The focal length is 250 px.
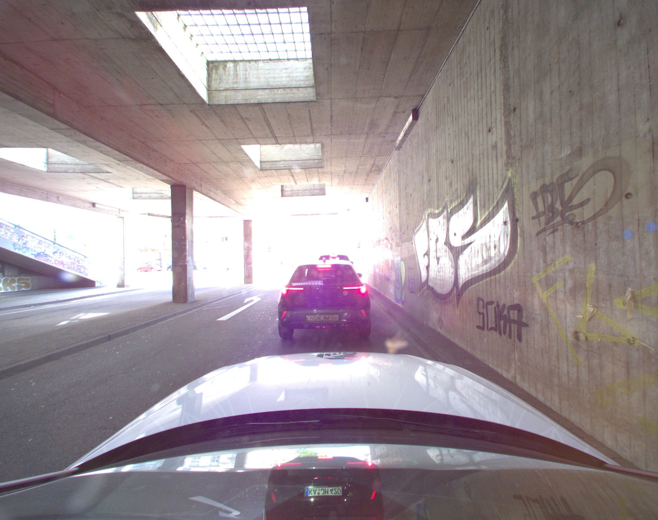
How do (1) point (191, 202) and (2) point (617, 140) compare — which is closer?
(2) point (617, 140)

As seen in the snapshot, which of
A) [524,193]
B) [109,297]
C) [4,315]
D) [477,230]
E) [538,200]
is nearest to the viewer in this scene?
[538,200]

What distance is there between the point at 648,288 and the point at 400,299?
231 inches

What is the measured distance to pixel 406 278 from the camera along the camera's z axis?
22.4 feet

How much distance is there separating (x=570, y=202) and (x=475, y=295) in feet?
5.68

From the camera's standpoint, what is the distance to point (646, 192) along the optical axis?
5.29 ft

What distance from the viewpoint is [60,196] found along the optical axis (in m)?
12.0

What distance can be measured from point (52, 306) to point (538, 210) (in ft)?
48.3

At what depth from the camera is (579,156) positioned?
2039 mm

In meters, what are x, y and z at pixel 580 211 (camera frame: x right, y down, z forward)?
(2.05, -0.38, 2.04)

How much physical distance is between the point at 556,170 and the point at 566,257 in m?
0.78

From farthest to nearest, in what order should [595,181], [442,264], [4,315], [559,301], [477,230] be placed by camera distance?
[4,315] → [442,264] → [477,230] → [559,301] → [595,181]

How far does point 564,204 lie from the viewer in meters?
2.18

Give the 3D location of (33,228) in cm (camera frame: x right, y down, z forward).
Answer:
(-1692, -168, 1388)

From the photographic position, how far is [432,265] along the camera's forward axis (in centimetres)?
508

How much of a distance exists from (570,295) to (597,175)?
0.98 metres

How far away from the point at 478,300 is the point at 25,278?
843 inches

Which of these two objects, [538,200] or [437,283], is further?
[437,283]

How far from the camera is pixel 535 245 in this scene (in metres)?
2.49

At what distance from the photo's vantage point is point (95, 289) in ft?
49.1

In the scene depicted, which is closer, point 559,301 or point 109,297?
point 559,301

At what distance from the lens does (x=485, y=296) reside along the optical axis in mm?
3296

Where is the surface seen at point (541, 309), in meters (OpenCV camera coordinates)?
(2.06, 0.49, 2.44)
